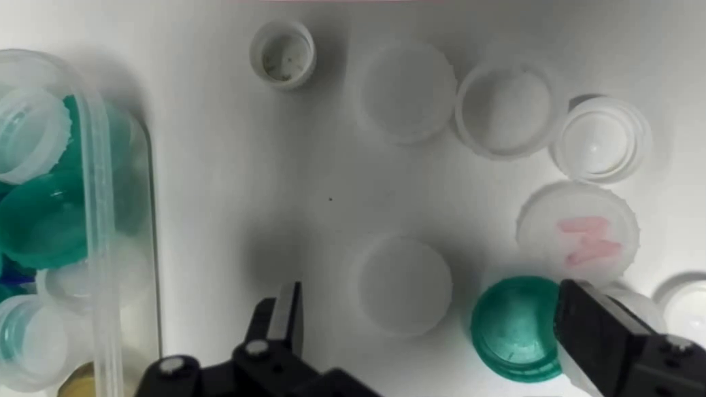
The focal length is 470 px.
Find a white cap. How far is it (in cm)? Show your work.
Location: (404, 285)
Edges: (364, 255), (441, 320)
Size in the image = sqrt((441 - 364)**2 + (320 - 255)**2) = 101 px
Physical size ~ 4.0 cm
Distance from the camera = focal length * physical size / size in the image = 470 * 4.0 / 101 = 18.6 cm
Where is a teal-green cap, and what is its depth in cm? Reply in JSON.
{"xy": [513, 329], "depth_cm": 17.8}
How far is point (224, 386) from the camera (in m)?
0.111
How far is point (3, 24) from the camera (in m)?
0.215
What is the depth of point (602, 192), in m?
0.174
